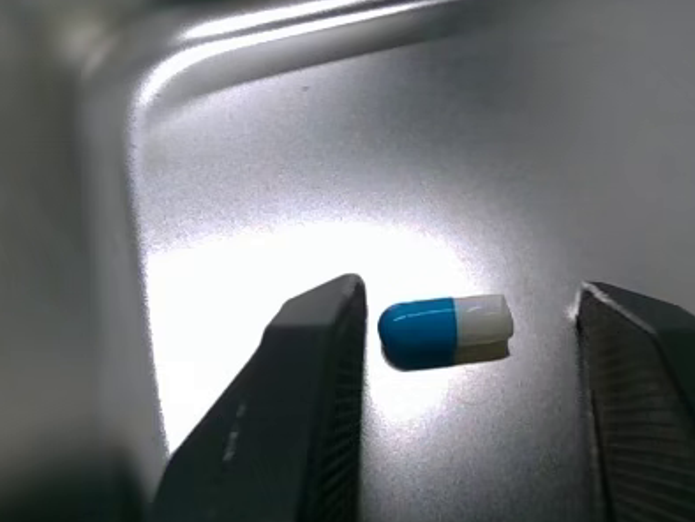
<question>closer to camera: the spot at pixel [53, 200] or the spot at pixel [364, 32]?</question>
<answer>The spot at pixel [53, 200]</answer>
<question>closer to camera: the spot at pixel [447, 180] or the spot at pixel [653, 376]?</question>
<answer>The spot at pixel [653, 376]</answer>
<question>Tell me the distance from the camera to the spot at pixel [383, 281]. Use millimeters.</question>
<answer>About 106 mm</answer>
<question>Roughly how far is the spot at pixel [212, 260] from the spot at pixel [383, 281] in the actual scene? Use millimeters.</question>
<answer>About 26 mm</answer>
